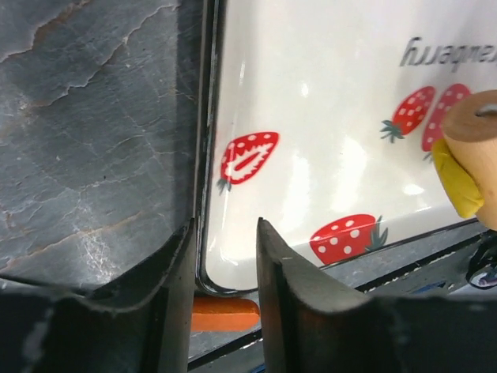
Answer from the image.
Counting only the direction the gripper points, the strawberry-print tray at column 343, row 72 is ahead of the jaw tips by 3 inches.
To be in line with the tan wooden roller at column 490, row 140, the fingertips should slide 5 inches to the right.
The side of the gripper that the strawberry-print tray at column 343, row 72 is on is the right.
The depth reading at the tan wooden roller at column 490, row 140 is 7 inches.
